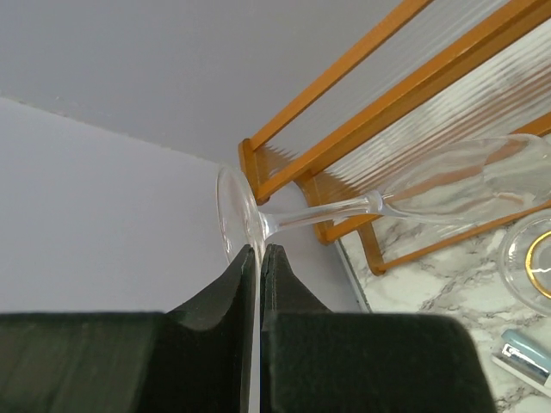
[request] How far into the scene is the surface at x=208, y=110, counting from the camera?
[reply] Looks like 57.7 centimeters.
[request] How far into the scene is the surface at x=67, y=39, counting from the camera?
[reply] Looks like 42.5 centimeters.
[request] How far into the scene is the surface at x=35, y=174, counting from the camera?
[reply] Looks like 41.1 centimeters.
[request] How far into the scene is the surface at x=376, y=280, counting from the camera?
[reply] Looks like 63.1 centimeters.
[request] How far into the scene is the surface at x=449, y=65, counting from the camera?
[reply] Looks like 30.1 centimeters.
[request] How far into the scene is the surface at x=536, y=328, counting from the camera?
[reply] Looks like 44.5 centimeters.
